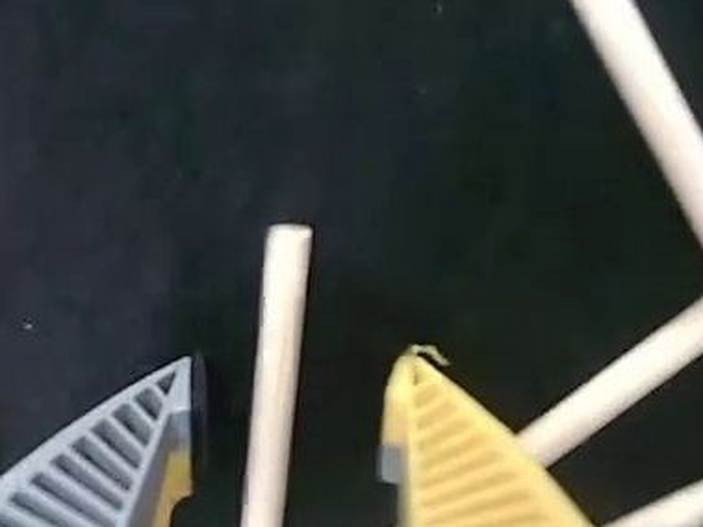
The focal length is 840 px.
Question: How far does the chopstick at (x=275, y=435) lie from the point of view of this shot? Answer in millimetres. Just the number.
Answer: 134

Question: How far does pixel (x=334, y=166) lie from the point of view of this shot? Answer in millimetres. Just the number.
Answer: 125

Question: How far does pixel (x=574, y=140) lie from the point of view of this shot? Answer in millimetres. Just the number.
Answer: 124

Question: How far does pixel (x=676, y=143) lie from the point of view of this shot? Answer in millimetres. Just the number.
Answer: 116

Question: How far does pixel (x=234, y=327) lie from the point of view of this shot? Answer in millimetres. Just the number.
Answer: 131

Question: How far does pixel (x=2, y=69) lie from the point of view of this shot? Answer in millimetres. Just the number.
Answer: 121

Question: what is distance of pixel (x=418, y=446) to the camera
Answer in millimetres. Just the number.
Answer: 108

